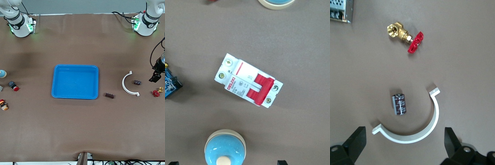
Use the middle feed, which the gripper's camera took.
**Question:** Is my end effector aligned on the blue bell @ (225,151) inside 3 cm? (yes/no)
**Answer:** Yes

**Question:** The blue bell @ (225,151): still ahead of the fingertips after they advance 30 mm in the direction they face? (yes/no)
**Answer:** Yes

